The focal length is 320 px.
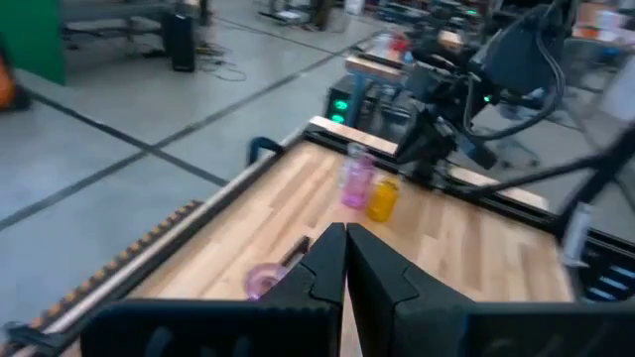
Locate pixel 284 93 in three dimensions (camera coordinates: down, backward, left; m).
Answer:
(-0.957, -3.518, 0.385)

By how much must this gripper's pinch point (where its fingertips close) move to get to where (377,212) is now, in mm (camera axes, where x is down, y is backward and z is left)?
(53, -626, -123)

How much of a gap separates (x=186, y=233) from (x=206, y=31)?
5.033m

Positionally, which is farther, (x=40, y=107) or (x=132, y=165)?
(x=40, y=107)

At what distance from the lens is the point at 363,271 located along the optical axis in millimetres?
79

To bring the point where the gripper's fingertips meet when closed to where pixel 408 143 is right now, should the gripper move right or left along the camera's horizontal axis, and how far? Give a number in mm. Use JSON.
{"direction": "right", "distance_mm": 122}

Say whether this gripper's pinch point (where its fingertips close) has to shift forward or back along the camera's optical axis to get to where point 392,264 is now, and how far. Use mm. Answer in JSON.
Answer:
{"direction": "back", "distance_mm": 36}

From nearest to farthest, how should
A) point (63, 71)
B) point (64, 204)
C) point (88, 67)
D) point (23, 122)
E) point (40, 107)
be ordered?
point (64, 204)
point (23, 122)
point (40, 107)
point (63, 71)
point (88, 67)

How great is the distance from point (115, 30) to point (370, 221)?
3.896m

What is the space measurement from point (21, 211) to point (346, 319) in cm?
192.5

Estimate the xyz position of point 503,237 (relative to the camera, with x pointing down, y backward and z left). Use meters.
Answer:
(0.138, -0.779, -0.450)

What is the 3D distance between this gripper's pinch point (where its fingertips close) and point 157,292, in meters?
0.505

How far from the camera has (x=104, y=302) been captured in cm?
46.6

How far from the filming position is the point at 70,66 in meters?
3.059

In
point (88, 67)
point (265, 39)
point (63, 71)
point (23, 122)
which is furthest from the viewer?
point (265, 39)

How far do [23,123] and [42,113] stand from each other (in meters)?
0.173

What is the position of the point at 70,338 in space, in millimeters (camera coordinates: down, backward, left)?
(207, -418, 327)

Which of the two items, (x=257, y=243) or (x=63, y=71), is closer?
(x=257, y=243)

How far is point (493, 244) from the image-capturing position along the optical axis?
75.2 cm

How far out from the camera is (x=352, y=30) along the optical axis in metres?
6.425

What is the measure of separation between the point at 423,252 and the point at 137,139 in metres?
2.306

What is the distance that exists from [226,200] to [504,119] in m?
3.778

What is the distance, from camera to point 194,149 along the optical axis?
236.4cm

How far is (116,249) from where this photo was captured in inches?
61.17

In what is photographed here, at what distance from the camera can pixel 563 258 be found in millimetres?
757

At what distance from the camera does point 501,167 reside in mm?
3035

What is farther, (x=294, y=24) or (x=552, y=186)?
(x=294, y=24)
